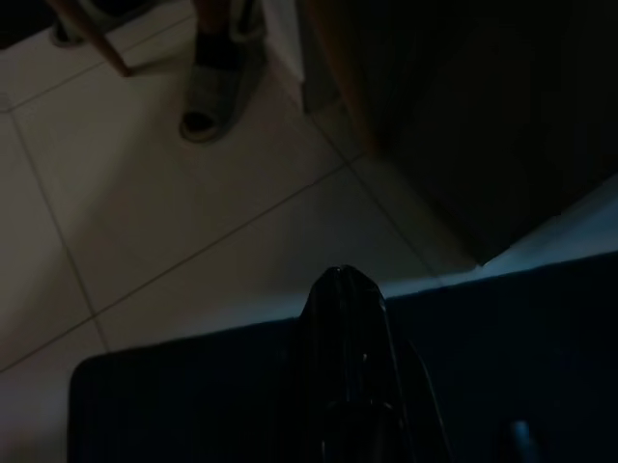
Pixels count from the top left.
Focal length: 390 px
Depth of the spot at pixel (330, 146) from the viewer?
=> 0.83 m
Nearer to camera: the spot at pixel (23, 35), or the spot at pixel (326, 176)?
=> the spot at pixel (326, 176)
Tell me how far into the scene the spot at pixel (260, 190) sits, measured from the camera.
=> 0.81 m
How distant is the spot at pixel (260, 190) from the spot at pixel (419, 253)?
=> 0.34 m
How far from the camera would you say the spot at pixel (419, 253) is?
=> 0.73 m
